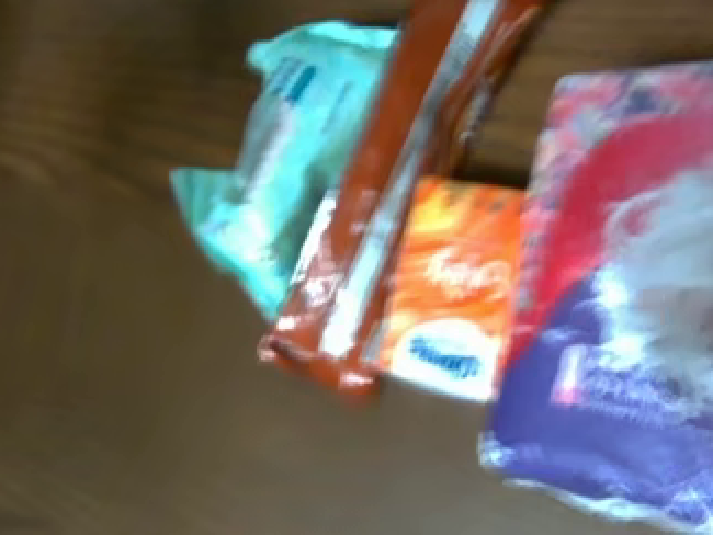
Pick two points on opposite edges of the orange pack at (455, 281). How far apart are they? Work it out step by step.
Real size: about 7.1 cm
Endpoints: (433, 389), (476, 185)
Size in pixels = sqrt((476 - 433)^2 + (389 - 185)^2) = 208 px
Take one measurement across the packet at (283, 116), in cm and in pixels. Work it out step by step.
Real size: about 10.6 cm
Endpoints: (215, 262), (327, 22)
Size in pixels = sqrt((327 - 215)^2 + (262 - 22)^2) = 265 px
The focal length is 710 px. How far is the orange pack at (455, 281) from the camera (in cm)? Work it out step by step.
Depth = focal length * real size / size in pixels = 710 * 7.1 / 208 = 24.2 cm
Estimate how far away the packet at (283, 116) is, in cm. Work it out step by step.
Depth = focal length * real size / size in pixels = 710 * 10.6 / 265 = 28.4 cm
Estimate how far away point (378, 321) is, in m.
0.27
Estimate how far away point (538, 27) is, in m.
0.27
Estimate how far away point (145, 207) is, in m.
0.37
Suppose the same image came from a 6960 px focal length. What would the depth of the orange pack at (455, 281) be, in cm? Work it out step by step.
Depth = focal length * real size / size in pixels = 6960 * 7.1 / 208 = 237.6 cm
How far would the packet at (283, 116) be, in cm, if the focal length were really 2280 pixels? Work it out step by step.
Depth = focal length * real size / size in pixels = 2280 * 10.6 / 265 = 91.2 cm
